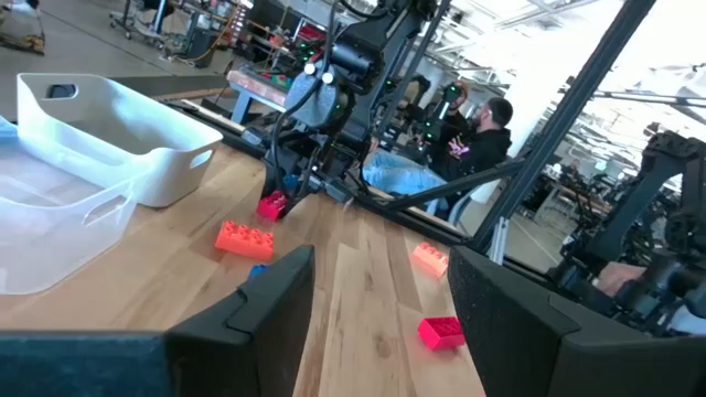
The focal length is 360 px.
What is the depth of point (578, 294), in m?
0.805
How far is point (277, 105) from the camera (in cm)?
173.2
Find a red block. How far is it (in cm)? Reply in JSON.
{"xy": [241, 240], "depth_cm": 41.3}
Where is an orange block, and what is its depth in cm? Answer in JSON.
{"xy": [427, 257], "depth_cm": 64.1}
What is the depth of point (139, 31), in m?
4.662
